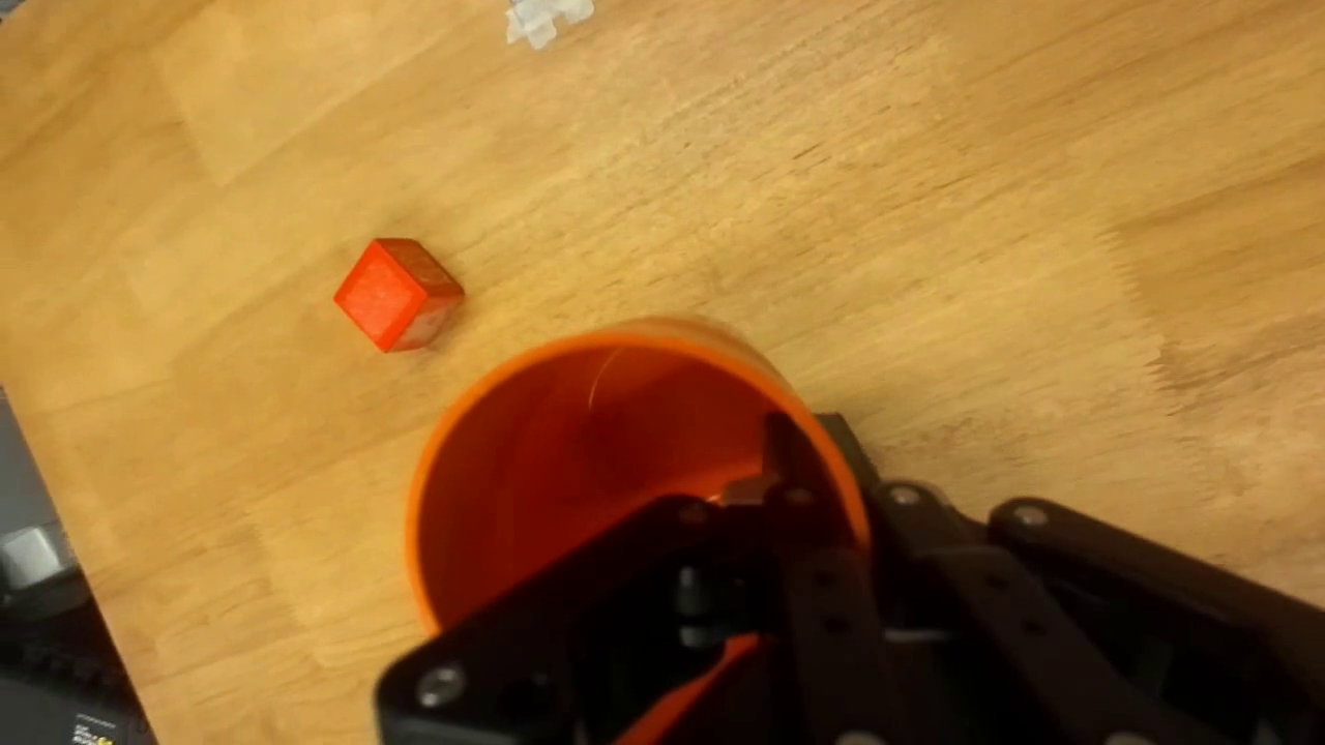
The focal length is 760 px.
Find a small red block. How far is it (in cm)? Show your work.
Location: (388, 295)
Opposite edges: (361, 256), (437, 335)
Apparent size = sqrt((437 - 361)^2 + (335 - 256)^2) = 110 px
Physical size: about 4.7 cm
Depth = focal length * physical size / apparent size = 760 * 4.7 / 110 = 32.5 cm
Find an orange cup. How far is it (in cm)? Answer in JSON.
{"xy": [580, 446], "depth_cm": 19.7}
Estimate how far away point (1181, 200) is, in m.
0.25
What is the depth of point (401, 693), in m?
0.08
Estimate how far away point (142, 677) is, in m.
0.46
